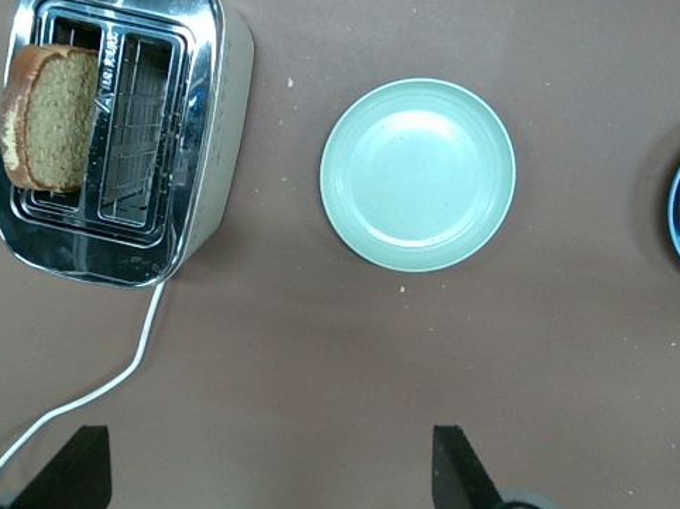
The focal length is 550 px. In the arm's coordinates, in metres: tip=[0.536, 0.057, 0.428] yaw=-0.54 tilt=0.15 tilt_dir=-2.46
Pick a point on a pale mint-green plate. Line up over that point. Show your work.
Pale mint-green plate: pixel (418, 178)
Going straight down, the gripper lands at: (318, 195)
Error right in the picture: about 0.105 m
Error up in the picture: about 0.017 m
Picture right, in the arm's axes = (cos(yaw), sin(yaw)) = (cos(-0.54), sin(-0.54)) = (0.858, -0.514)
Picture up, in the arm's axes = (-sin(yaw), cos(yaw)) = (0.514, 0.858)
Move = error right * picture right + error up * picture up = 0.105 * (0.858, -0.514) + 0.017 * (0.514, 0.858) = (0.099, -0.039) m
New position = tip + move = (0.536, 0.057) + (0.099, -0.039) = (0.635, 0.018) m
Length of the move = sqrt(0.099^2 + (-0.039)^2) = 0.106 m
Lined up already (within 0.02 m)? 0.106 >= 0.02, so no
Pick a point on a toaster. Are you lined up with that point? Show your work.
Toaster: pixel (172, 44)
Going straight down, the gripper lands at: (318, 195)
Error right in the picture: about -0.095 m
Error up in the picture: about 0.140 m
Picture right, in the arm's axes = (cos(yaw), sin(yaw)) = (cos(-0.54), sin(-0.54)) = (0.858, -0.514)
Picture up, in the arm's axes = (-sin(yaw), cos(yaw)) = (0.514, 0.858)
Move = error right * picture right + error up * picture up = -0.095 * (0.858, -0.514) + 0.140 * (0.514, 0.858) = (-0.010, 0.169) m
New position = tip + move = (0.536, 0.057) + (-0.010, 0.169) = (0.526, 0.226) m
Length of the move = sqrt((-0.010)^2 + 0.169^2) = 0.169 m
Lined up (within 0.02 m)? 0.169 >= 0.02, so no
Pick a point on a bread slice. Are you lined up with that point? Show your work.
Bread slice: pixel (51, 89)
Going straight down, the gripper lands at: (318, 195)
Error right in the picture: about -0.174 m
Error up in the picture: about 0.111 m
Picture right, in the arm's axes = (cos(yaw), sin(yaw)) = (cos(-0.54), sin(-0.54)) = (0.858, -0.514)
Picture up, in the arm's axes = (-sin(yaw), cos(yaw)) = (0.514, 0.858)
Move = error right * picture right + error up * picture up = -0.174 * (0.858, -0.514) + 0.111 * (0.514, 0.858) = (-0.092, 0.185) m
New position = tip + move = (0.536, 0.057) + (-0.092, 0.185) = (0.444, 0.242) m
Length of the move = sqrt((-0.092)^2 + 0.185^2) = 0.207 m
Lined up (within 0.02 m)? 0.207 >= 0.02, so no
